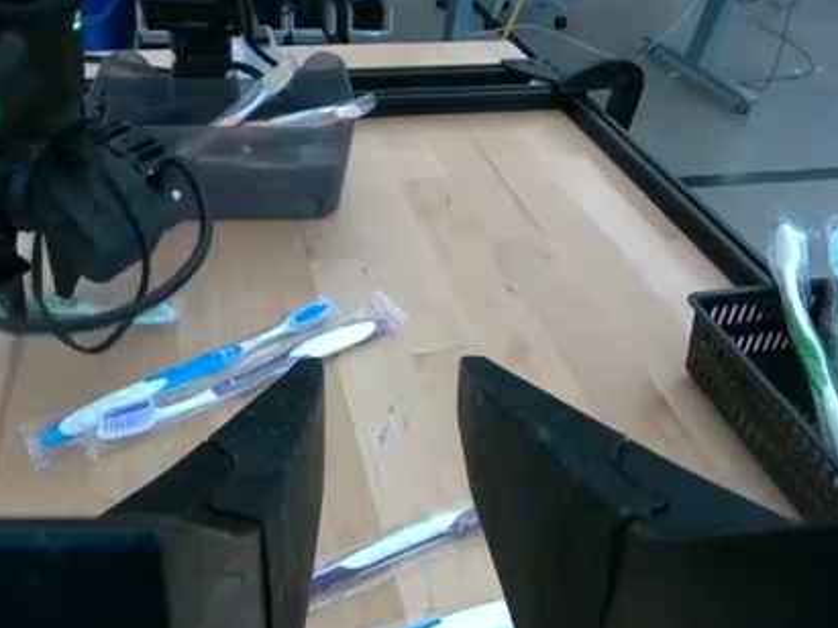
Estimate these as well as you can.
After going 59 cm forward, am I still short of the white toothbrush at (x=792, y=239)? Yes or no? No.
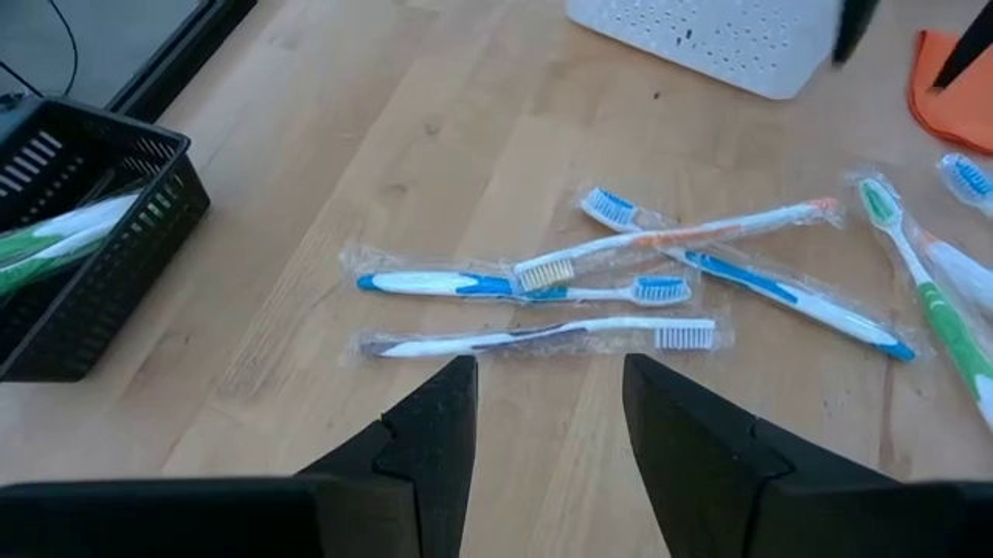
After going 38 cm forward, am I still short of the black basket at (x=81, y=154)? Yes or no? No.
